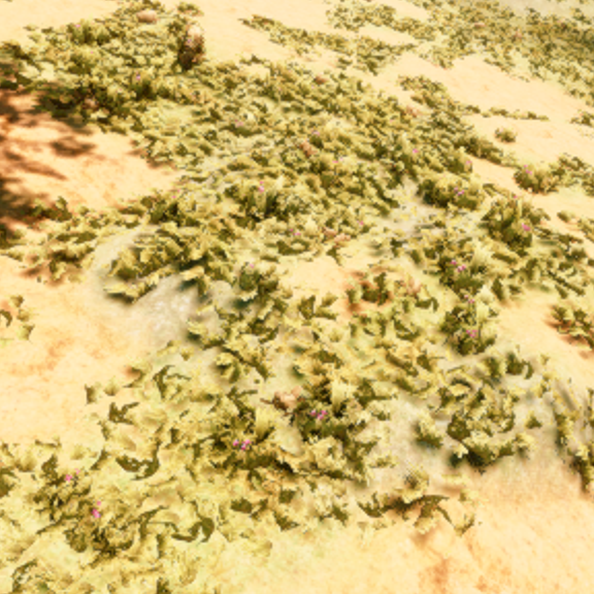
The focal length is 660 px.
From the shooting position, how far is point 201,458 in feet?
20.5

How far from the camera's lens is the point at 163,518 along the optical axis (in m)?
5.68

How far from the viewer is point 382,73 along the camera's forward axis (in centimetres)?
1486

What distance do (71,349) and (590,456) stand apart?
5.50 metres

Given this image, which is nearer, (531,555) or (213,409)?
(531,555)

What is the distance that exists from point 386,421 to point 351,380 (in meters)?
0.58

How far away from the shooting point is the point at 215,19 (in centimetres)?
1545

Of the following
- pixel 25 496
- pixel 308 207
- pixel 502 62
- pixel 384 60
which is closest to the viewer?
pixel 25 496

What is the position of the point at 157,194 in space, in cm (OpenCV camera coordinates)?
(-200, -155, 988)

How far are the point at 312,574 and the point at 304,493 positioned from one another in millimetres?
762

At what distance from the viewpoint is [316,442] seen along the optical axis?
257 inches

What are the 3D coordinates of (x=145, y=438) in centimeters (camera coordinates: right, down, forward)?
(-134, 125, 641)

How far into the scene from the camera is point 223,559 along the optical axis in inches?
216

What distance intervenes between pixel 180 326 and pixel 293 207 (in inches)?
109

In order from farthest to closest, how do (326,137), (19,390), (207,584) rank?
1. (326,137)
2. (19,390)
3. (207,584)

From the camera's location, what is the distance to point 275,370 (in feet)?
23.5

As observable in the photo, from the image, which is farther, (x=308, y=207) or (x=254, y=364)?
(x=308, y=207)

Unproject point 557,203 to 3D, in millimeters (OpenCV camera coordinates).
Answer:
(4564, -1655, 10943)

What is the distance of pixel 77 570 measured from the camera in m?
5.23

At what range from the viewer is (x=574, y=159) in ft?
40.7

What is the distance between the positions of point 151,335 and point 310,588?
325cm

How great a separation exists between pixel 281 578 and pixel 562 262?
5.74m

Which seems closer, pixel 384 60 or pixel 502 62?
pixel 384 60
